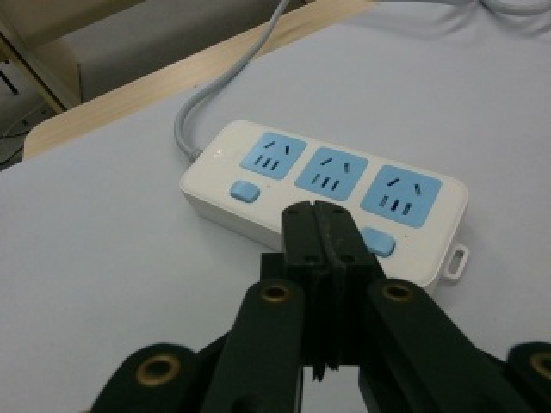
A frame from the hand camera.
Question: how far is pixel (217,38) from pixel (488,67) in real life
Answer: 165.5 cm.

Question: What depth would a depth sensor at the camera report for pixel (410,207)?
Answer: 19.5 cm.

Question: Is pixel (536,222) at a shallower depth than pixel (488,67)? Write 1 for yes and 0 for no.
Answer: 1

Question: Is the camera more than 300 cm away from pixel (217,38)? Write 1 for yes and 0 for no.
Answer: 0

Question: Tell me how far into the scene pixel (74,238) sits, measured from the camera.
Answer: 27.7 cm.

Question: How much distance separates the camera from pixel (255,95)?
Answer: 33.1 cm.

